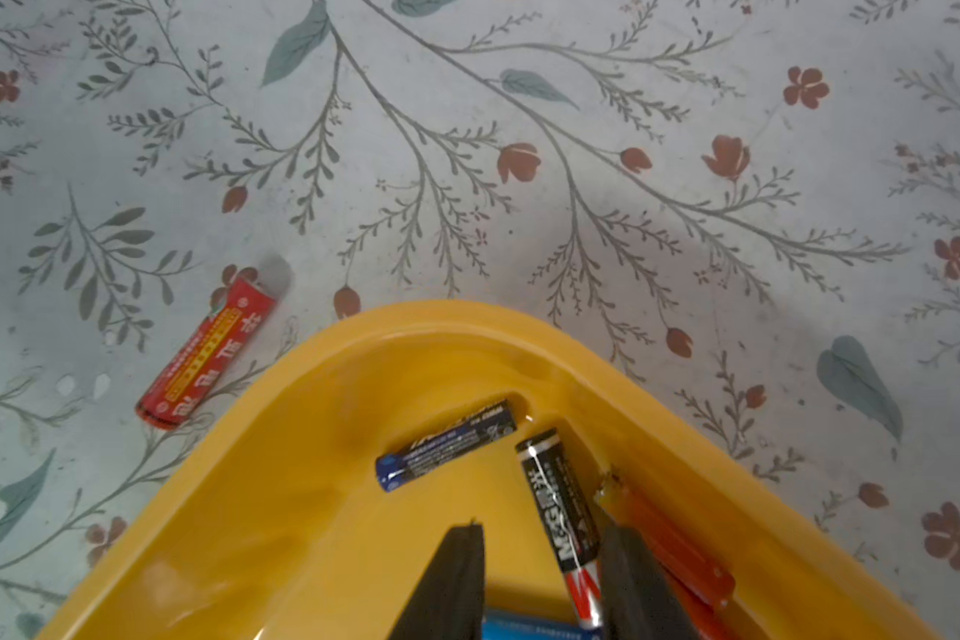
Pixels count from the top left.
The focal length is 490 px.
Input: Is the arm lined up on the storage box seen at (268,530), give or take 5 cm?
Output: No.
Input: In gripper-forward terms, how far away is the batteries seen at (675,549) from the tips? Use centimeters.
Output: 2.9 cm more.
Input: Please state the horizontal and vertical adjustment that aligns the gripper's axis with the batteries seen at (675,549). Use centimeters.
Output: Shift 3.7 cm to the right and 3.7 cm down.
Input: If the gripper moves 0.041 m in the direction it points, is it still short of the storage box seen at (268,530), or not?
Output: No.
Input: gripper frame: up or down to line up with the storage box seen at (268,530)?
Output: It's down.
